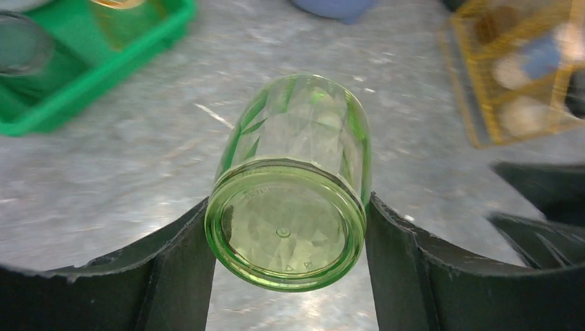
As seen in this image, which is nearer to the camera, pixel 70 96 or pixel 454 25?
pixel 70 96

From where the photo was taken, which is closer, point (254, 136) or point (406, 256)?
point (406, 256)

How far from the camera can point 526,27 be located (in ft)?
1.31

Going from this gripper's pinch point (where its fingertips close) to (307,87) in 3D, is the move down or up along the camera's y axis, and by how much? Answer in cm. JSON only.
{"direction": "up", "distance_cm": 5.6}

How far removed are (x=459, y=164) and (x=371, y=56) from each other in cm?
22.7

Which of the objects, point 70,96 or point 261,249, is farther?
point 70,96

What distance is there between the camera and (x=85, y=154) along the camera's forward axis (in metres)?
0.35

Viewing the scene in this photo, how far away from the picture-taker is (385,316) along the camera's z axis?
0.11 metres

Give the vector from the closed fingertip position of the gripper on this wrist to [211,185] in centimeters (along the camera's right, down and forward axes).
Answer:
(-10.8, 0.5, 23.2)

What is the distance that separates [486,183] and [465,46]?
225 mm

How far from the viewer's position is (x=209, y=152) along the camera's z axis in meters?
0.39

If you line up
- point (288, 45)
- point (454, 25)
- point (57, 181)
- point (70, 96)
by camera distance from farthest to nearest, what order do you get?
point (454, 25) → point (288, 45) → point (57, 181) → point (70, 96)

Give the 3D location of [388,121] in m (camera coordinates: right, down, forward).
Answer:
(0.142, -0.068, 0.462)

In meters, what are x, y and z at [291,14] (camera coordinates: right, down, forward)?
(-0.009, -0.229, 0.450)

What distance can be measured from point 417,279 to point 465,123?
496 mm

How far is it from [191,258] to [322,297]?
0.33 metres

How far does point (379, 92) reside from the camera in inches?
18.38

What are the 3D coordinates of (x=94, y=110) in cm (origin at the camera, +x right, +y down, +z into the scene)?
(-24.9, -6.7, 36.1)

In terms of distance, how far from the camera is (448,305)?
0.07 m

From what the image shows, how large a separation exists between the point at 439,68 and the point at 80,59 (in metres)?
0.53

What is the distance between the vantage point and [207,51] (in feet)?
1.34

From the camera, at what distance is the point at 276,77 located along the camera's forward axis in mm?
427

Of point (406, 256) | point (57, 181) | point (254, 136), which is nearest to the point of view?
point (406, 256)

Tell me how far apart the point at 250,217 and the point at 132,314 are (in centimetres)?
5.5

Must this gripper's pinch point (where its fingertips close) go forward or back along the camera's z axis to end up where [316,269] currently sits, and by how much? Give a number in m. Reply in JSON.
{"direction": "back", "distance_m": 0.030}

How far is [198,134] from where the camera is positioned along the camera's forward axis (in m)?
0.39

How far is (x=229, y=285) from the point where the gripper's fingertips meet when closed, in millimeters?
266
